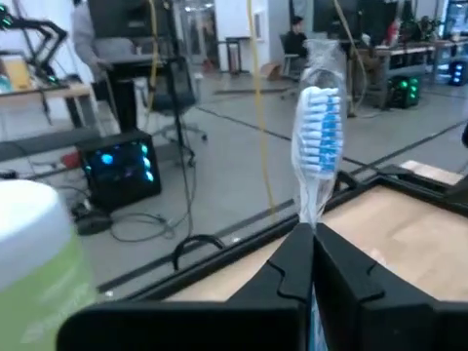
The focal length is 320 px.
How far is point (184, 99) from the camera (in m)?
3.088
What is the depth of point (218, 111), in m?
4.844
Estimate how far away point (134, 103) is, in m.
2.669
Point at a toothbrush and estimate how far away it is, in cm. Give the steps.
Location: (319, 136)
Opposite edges: (291, 155), (340, 159)
Span in the image = √((340 - 291)² + (159 - 155)²) = 49 px
Real span ≈ 1.7 cm
Depth = focal length · real span / span in the image = 320 · 1.7 / 49 = 11.1 cm
